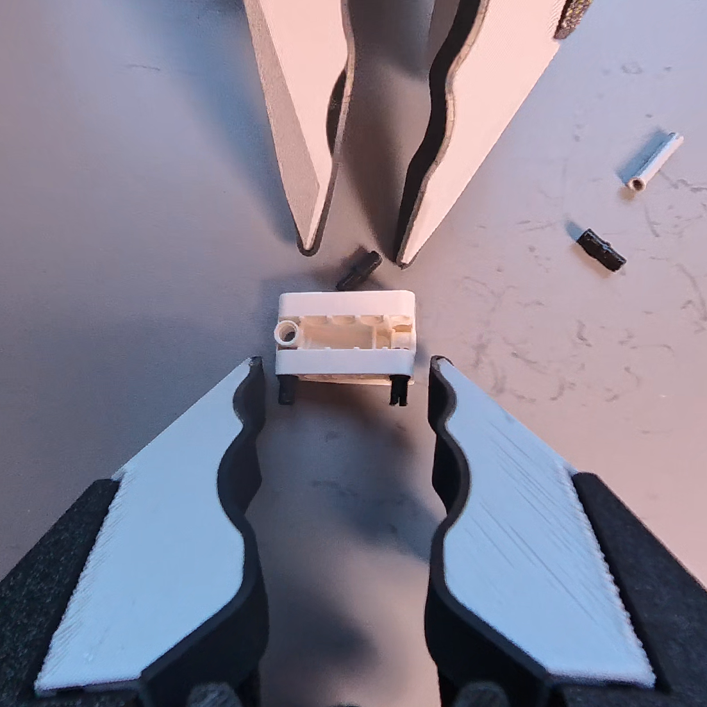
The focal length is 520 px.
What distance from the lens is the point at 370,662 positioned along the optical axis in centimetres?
13.5

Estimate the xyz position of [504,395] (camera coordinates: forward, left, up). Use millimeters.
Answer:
(159, -47, -14)

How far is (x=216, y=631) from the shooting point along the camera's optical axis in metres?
0.063

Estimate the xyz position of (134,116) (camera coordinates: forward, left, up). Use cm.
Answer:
(17.2, 6.9, 7.2)

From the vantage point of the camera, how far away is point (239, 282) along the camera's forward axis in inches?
6.36

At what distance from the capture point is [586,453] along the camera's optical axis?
156mm

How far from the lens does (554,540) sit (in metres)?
0.077

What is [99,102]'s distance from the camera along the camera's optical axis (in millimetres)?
173

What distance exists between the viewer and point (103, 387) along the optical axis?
0.150 metres

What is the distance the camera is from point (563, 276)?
0.559 ft

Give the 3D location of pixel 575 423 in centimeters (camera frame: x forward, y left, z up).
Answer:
(15.8, -6.9, -2.3)

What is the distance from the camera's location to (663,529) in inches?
5.97
